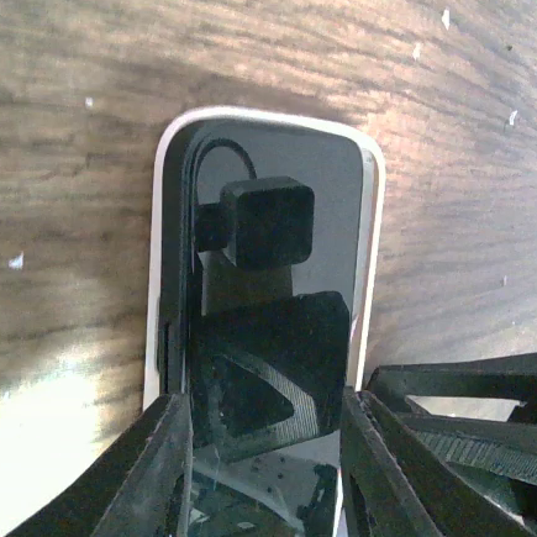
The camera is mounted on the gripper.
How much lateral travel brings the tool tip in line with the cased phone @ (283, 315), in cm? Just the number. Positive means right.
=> 0.5
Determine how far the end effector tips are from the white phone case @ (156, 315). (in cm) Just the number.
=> 3.9
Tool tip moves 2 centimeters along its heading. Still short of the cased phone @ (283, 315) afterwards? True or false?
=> True.
